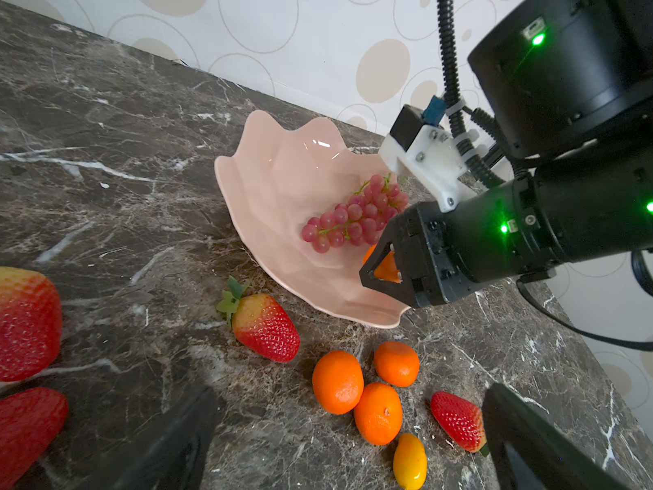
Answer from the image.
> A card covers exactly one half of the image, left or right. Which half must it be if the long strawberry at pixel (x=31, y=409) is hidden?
Left.
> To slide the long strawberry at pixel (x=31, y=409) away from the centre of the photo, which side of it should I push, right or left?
Right.
